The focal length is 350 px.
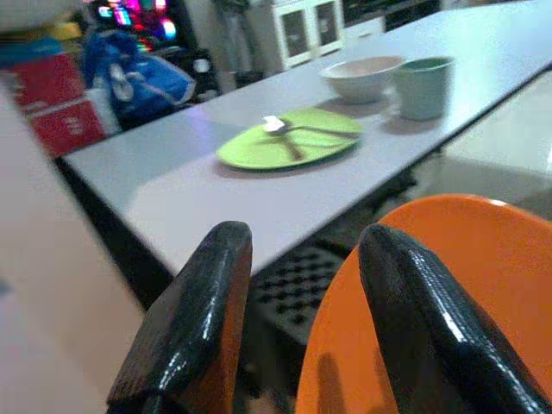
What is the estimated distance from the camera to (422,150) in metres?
0.487

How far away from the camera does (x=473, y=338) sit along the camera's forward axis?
0.190ft

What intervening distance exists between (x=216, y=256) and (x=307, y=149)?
48.5 centimetres

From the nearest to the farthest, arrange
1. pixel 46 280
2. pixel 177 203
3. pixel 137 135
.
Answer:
pixel 46 280, pixel 177 203, pixel 137 135

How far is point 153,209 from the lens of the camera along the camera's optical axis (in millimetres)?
497

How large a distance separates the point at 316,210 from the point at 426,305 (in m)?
0.346

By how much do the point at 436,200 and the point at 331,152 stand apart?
33.8cm

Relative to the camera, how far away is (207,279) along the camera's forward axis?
6.8 centimetres

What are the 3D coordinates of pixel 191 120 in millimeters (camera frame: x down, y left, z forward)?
(-209, 213, 859)

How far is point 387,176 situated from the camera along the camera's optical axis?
0.446 meters

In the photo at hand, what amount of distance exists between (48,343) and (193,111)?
2.171 feet

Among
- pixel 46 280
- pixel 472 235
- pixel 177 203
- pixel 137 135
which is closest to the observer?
pixel 472 235

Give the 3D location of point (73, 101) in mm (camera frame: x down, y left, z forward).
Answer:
(-245, 481, 823)

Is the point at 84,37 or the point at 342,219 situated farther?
the point at 84,37

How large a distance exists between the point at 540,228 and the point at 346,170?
13.15 inches

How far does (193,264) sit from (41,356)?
446 mm

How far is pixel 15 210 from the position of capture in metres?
0.332

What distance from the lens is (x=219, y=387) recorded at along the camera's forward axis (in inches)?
2.51

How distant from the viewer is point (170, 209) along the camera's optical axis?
0.486 m

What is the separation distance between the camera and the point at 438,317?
0.203ft

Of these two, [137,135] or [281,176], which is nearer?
[281,176]

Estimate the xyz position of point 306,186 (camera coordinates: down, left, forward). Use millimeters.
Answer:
(-25, -38, 462)

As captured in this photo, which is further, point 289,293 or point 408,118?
point 289,293
